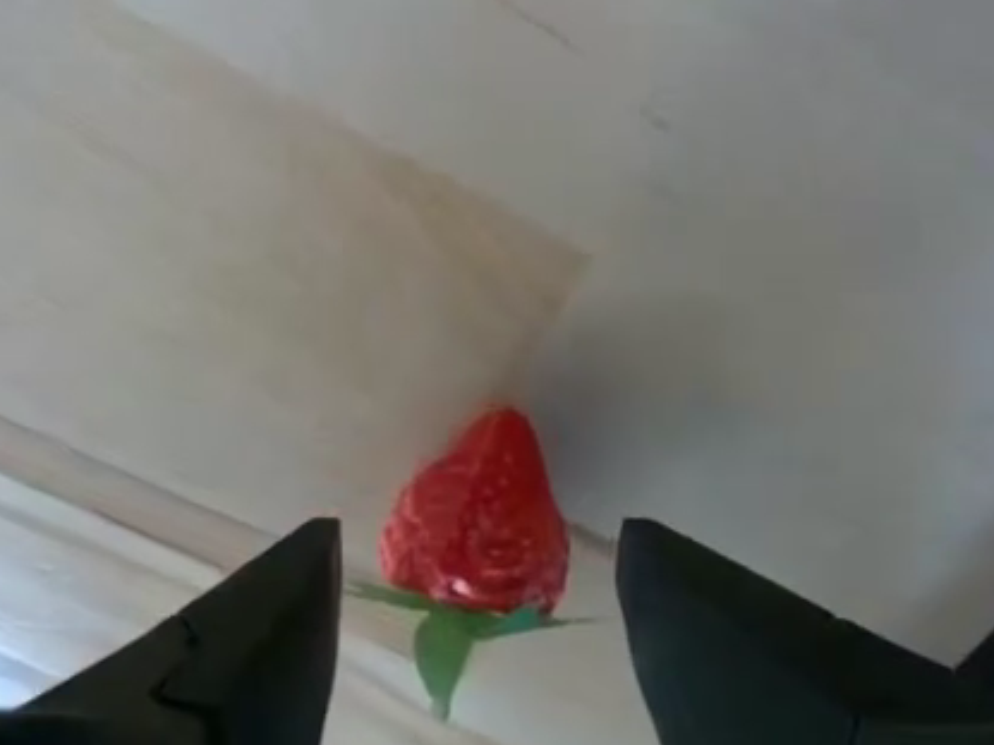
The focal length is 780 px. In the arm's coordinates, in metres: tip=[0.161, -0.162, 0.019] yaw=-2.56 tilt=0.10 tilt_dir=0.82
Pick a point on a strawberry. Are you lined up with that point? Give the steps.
Strawberry: at (477, 513)
Going straight down, the gripper lands at: (497, 520)
Gap right in the image ≈ -0.004 m
Gap up in the image ≈ 0.000 m
Image right, in the arm's axes = (cos(yaw), sin(yaw)) = (cos(-2.56), sin(-2.56)) = (-0.836, -0.549)
Image up, in the arm's axes = (-sin(yaw), cos(yaw)) = (0.549, -0.836)
Move = gap right * image right + gap up * image up = -0.004 * (-0.836, -0.549) + 0.000 * (0.549, -0.836) = (0.003, 0.002) m
New position = tip + move = (0.161, -0.162) + (0.003, 0.002) = (0.164, -0.160) m
Length of the move = sqrt(0.003^2 + 0.002^2) = 0.004 m
Lined up (within 0.02 m)? 0.004 < 0.02, so yes
